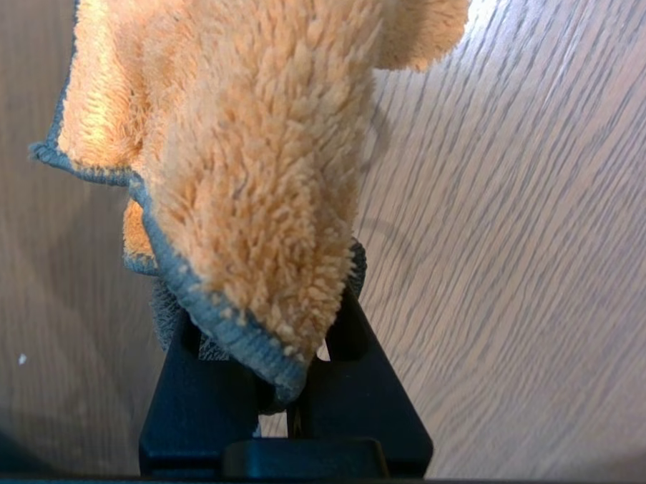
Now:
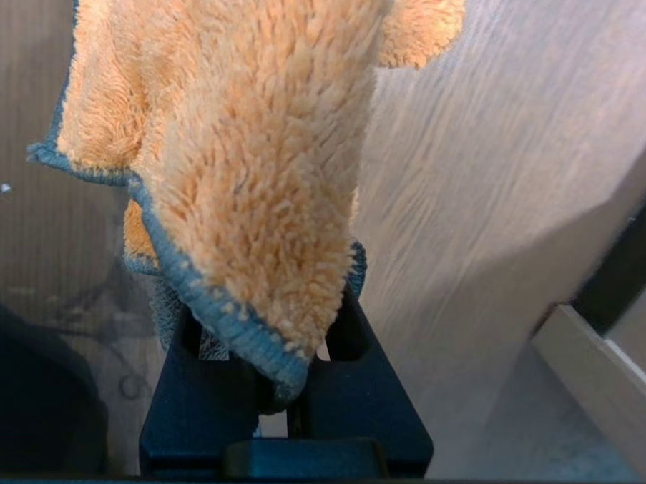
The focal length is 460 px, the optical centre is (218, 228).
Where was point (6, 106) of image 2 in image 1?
[14, 292]
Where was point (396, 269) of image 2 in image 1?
[451, 454]
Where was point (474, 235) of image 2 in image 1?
[553, 428]
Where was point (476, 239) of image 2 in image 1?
[555, 432]
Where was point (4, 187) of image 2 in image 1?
[21, 358]
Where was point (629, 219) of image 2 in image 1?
out of view
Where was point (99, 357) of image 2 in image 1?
out of view
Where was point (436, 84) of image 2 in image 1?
[491, 277]
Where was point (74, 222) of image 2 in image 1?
[90, 391]
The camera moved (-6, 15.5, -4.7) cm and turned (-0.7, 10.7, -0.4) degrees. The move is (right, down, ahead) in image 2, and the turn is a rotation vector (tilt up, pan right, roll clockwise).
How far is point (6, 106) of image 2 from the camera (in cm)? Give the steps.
In image 1: (14, 292)
Lens distortion: small
Corrected for the turn = (14, 292) rotated by (0.7, -10.7, 0.4) degrees = (-100, 291)
Parallax in y = 291 - 106 = 185 px
Pixels from centre = 291 - 228 = 63 px
Depth = (focal length × move down - pixels from centre × move ahead) / parallax = (460 × 15.5 - 63 × (-4.7)) / 185 = (7130 - (-296.1)) / 185 = 7426.1 / 185 = 40.1 cm
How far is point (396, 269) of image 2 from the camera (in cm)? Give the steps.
In image 1: (451, 454)
Lens distortion: small
Corrected for the turn = (451, 454) rotated by (0.7, -10.7, 0.4) degrees = (349, 433)
Parallax in y = 433 - 269 = 164 px
Pixels from centre = 433 - 228 = 205 px
Depth = (focal length × move down - pixels from centre × move ahead) / parallax = (460 × 15.5 - 205 × (-4.7)) / 164 = (7130 - (-963.5)) / 164 = 8093.5 / 164 = 49.4 cm
